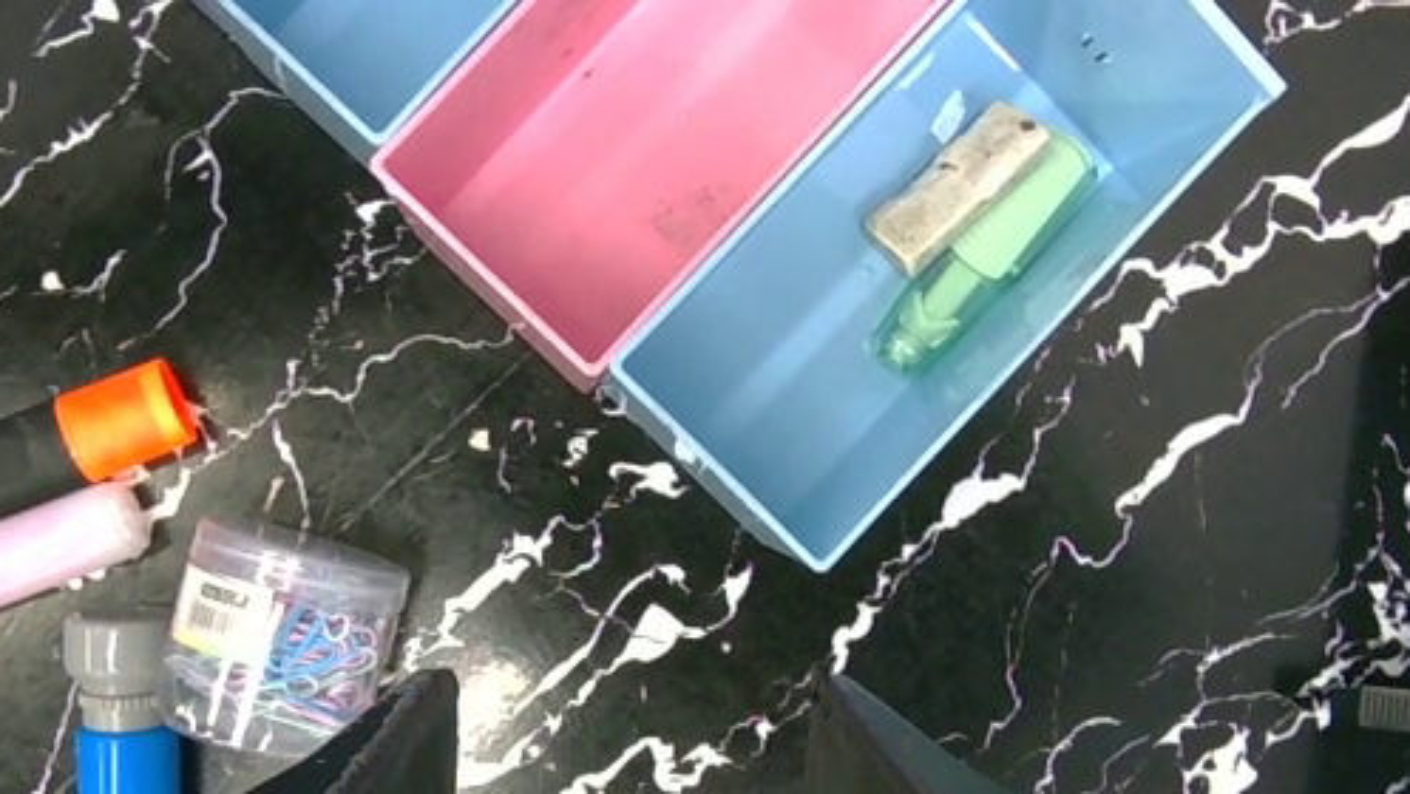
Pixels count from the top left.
Please tell me the depth of the end light blue bin at [756, 381] as seen from the camera. [centimeters] A rough figure will do. Don't use digits.
Answer: Thirty-four centimetres
Please work out how wide the orange cap at [131, 418] is. [centimeters] A rough figure will do. Don't use digits.
Answer: Four centimetres
Let me know the depth of the pink marker at [12, 560]. [centimeters] A rough figure will do. Don't use digits.
Answer: Thirty-two centimetres
Tell me how far into the scene the orange cap at [131, 418] sits, measured from the camera. [centimeters] A rough figure will do. Don't use digits.
Answer: Thirty-two centimetres
Estimate how far from the lens the green highlighter at [1014, 231] is. [centimeters] A rough figure will do. Don't use digits.
Answer: Thirty-three centimetres
